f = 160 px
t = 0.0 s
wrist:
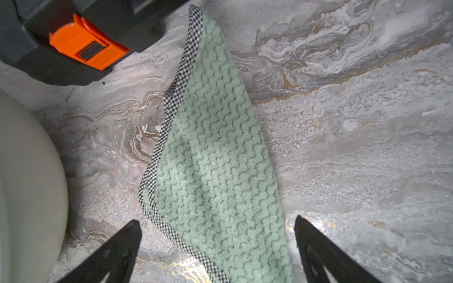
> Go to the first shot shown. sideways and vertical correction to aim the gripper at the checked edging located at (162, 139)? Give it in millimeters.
left by 59; up by 15
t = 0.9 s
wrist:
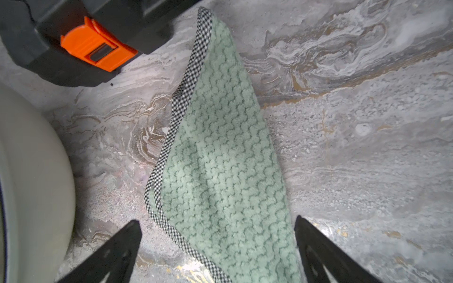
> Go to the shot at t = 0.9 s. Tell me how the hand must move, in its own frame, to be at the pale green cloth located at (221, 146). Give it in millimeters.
right by 0; up by 14; forward by 68
